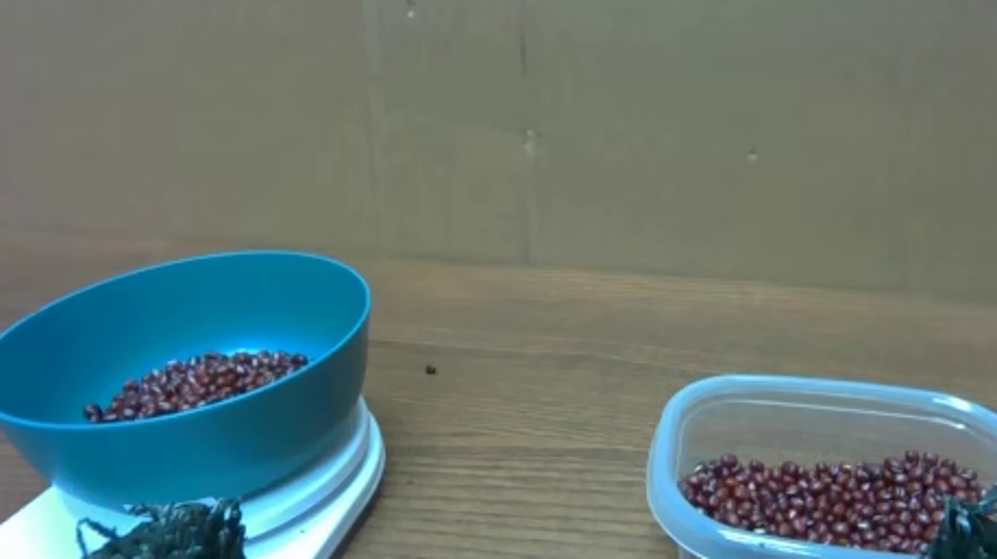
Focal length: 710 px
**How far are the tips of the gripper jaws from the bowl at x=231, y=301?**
37.8 cm.

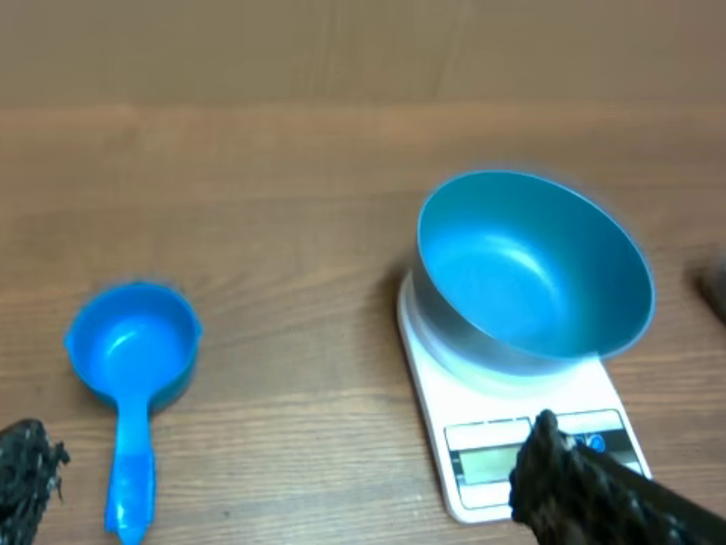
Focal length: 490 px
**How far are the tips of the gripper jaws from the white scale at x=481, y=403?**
30.5 cm.

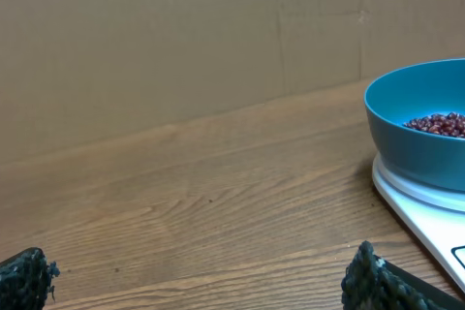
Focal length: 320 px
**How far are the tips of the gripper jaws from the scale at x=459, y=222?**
26.5 cm.

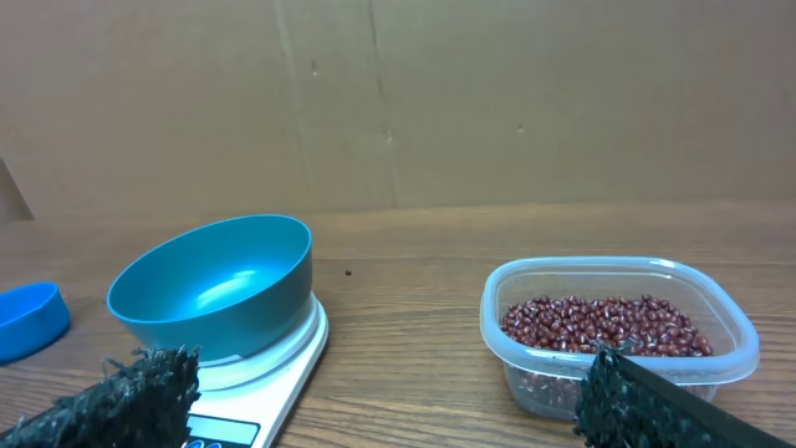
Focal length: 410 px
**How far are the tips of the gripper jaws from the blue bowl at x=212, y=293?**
36.1 cm.

